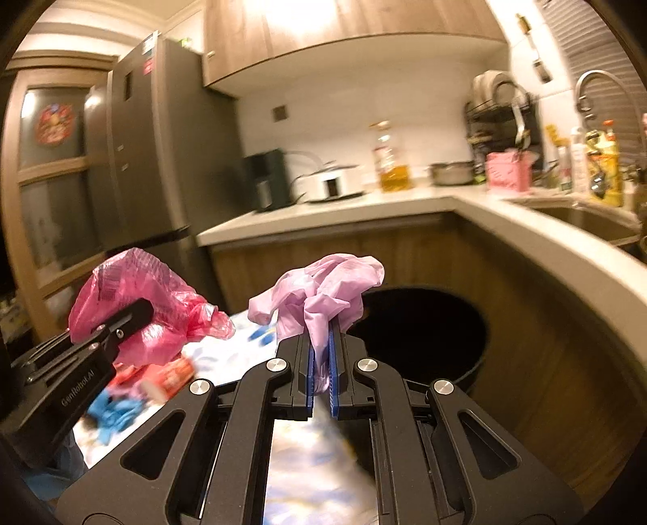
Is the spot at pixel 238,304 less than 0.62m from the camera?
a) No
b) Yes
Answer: a
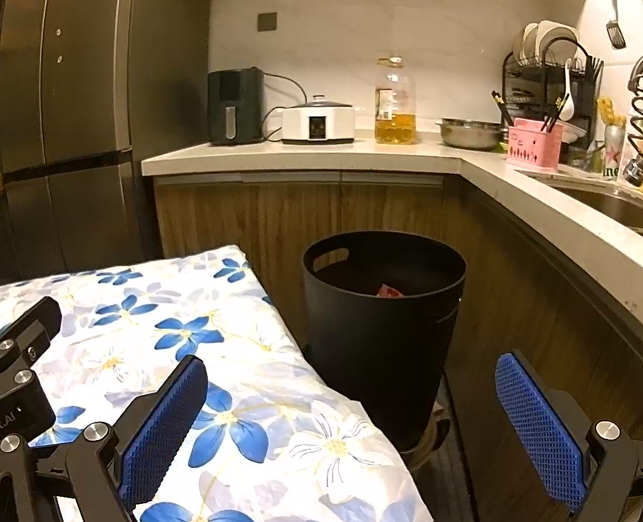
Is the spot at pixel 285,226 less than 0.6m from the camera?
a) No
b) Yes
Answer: a
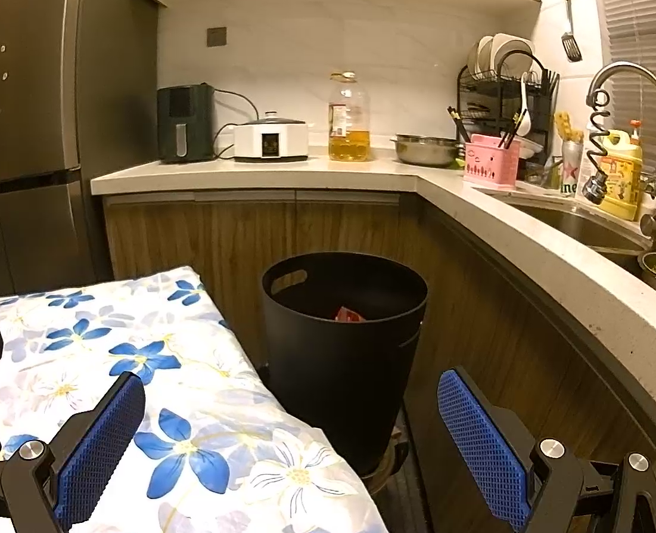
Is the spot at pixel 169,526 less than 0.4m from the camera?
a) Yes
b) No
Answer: a
